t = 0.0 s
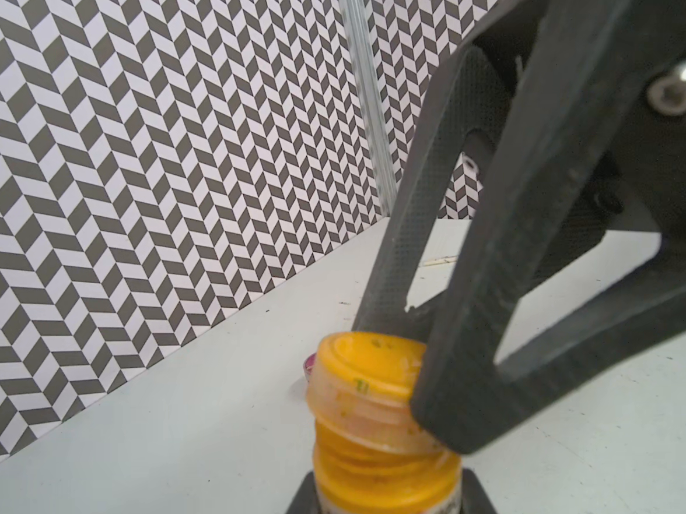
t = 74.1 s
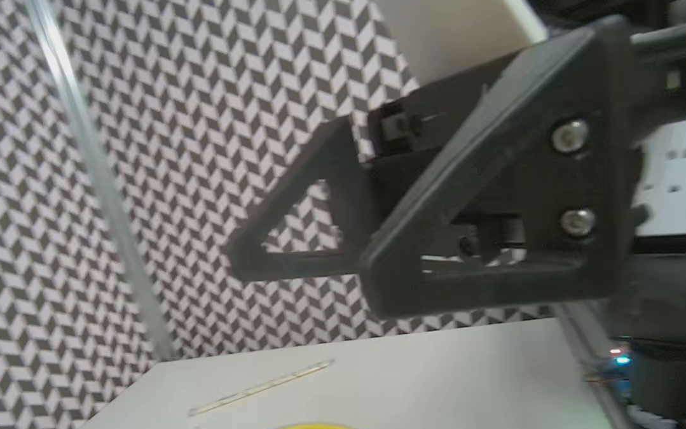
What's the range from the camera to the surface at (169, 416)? 556 millimetres
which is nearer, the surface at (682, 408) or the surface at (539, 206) The surface at (539, 206)
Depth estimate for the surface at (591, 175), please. 122 millimetres
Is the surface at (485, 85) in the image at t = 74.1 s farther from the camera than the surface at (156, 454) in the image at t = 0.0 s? Nope
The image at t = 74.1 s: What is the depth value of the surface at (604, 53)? 117 millimetres
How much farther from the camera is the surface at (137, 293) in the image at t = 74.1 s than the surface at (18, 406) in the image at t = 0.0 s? 340 millimetres
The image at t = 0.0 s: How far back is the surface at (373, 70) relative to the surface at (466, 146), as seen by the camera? 618 millimetres
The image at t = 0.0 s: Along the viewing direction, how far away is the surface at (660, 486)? 226 millimetres
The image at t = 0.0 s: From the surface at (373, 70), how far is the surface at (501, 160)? 734 millimetres
